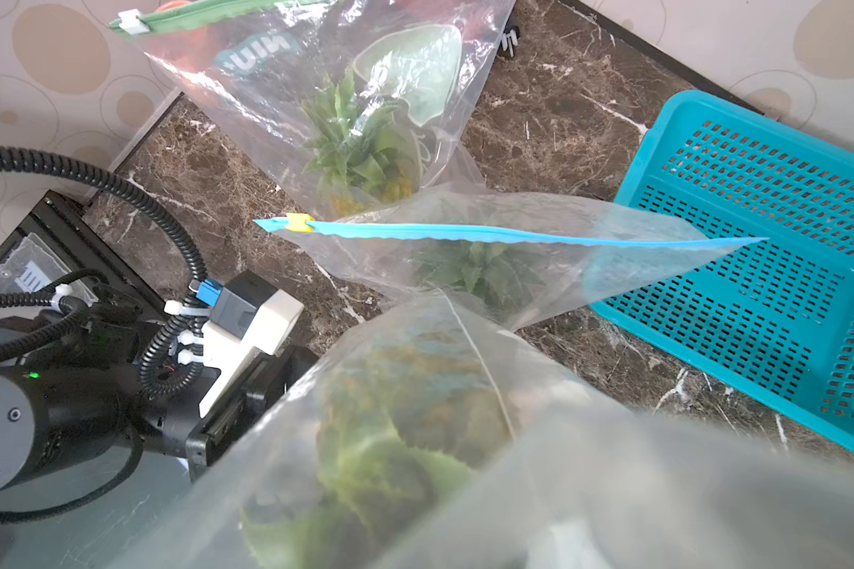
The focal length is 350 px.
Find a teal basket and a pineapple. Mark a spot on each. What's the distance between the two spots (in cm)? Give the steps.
Teal basket: pixel (789, 319), depth: about 43.9 cm
Pineapple: pixel (366, 150), depth: about 31.9 cm
Gap in the image plane: about 53.9 cm
Depth gap = 43.9 - 31.9 = 12.0 cm
Total distance = sqrt(gap in the image plane^2 + depth gap^2) = sqrt(53.9^2 + 12.0^2) = 55.2 cm
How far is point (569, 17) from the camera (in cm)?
53.0
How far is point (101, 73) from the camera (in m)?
0.523
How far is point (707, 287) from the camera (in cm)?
45.3
